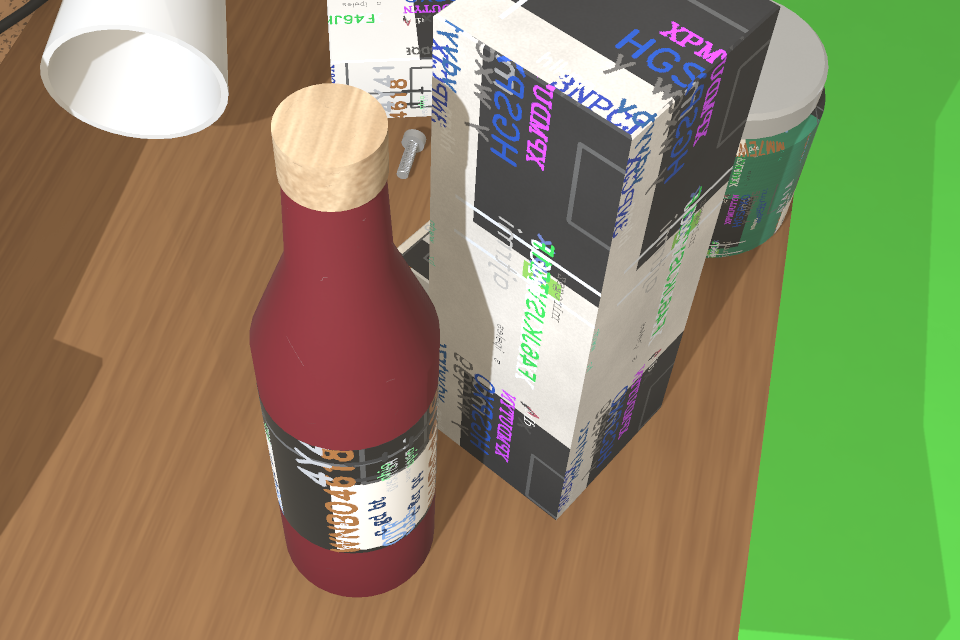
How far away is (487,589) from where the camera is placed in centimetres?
50.5

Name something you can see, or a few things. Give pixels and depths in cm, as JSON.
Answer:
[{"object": "box", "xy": [575, 216], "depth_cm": 38.1}]

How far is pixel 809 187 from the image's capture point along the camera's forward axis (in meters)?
1.60

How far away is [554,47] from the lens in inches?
14.18

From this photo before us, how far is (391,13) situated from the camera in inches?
25.09

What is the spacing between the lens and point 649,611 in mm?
503

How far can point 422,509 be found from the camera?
470 millimetres

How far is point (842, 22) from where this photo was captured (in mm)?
1787

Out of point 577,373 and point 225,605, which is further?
point 225,605

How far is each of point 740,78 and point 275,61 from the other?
1.139ft

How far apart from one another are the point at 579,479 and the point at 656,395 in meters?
0.05

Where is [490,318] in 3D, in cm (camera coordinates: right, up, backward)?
(0.4, 0.1, -45.5)

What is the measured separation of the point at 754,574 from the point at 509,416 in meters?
0.88

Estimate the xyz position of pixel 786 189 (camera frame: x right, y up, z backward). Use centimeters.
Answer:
(13.8, 5.9, -57.9)

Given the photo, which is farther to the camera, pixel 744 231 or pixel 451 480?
pixel 744 231

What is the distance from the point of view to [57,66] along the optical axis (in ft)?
1.77

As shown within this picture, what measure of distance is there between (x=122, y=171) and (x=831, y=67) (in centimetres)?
131.3

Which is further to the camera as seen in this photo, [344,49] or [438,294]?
[344,49]
